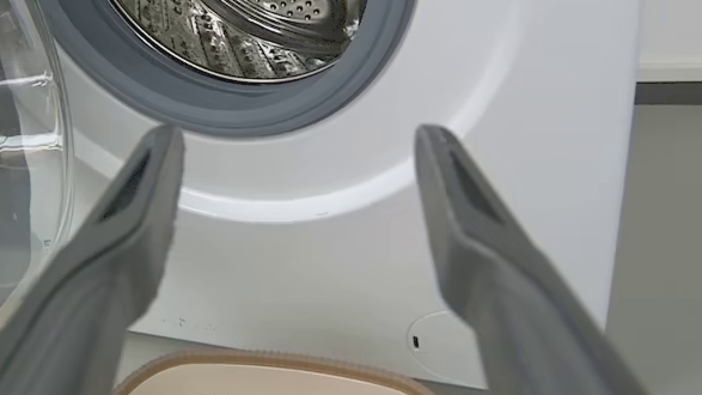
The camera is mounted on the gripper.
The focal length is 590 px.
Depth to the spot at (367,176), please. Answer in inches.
20.0 inches
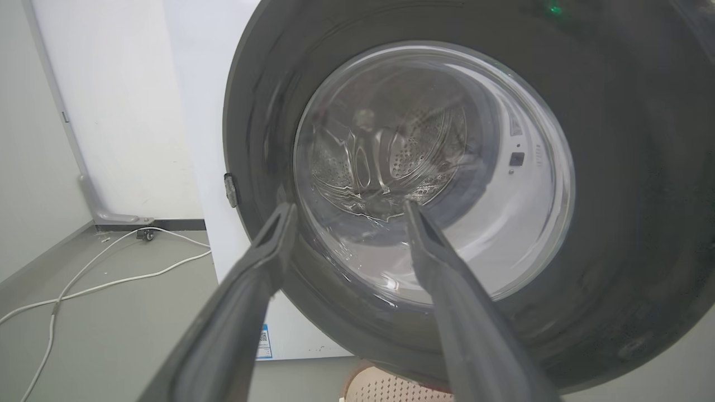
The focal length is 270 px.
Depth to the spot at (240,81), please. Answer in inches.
12.9 inches
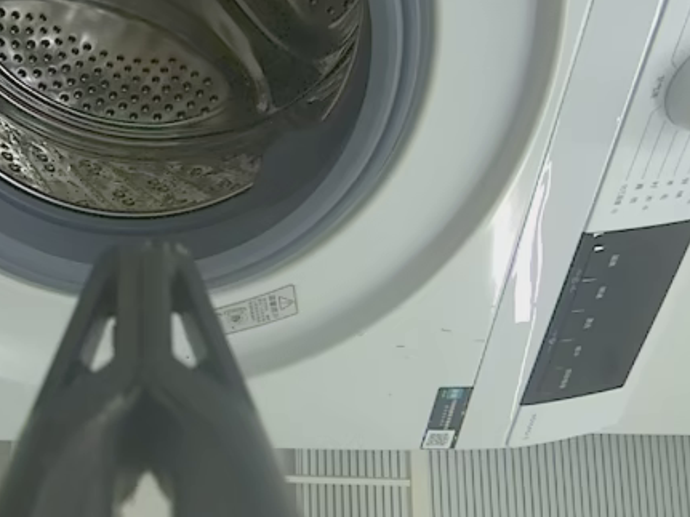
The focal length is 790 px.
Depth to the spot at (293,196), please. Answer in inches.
20.4 inches
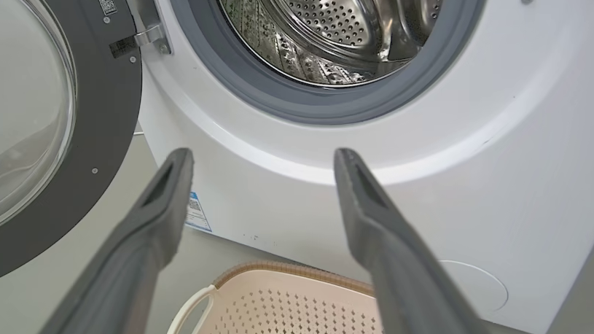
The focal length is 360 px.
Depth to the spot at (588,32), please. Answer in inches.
11.1 inches
